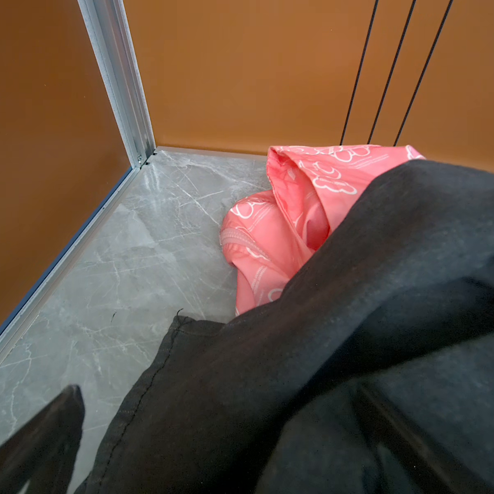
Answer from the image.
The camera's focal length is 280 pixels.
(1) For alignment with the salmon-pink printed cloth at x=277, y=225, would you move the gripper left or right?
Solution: Right.
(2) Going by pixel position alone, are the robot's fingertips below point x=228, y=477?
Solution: No.
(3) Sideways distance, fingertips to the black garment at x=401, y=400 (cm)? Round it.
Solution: Right 5 centimetres.
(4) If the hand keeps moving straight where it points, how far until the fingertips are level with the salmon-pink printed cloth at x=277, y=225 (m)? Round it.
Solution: Around 0.17 metres.
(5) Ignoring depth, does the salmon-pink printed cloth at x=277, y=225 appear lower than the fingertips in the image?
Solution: No.
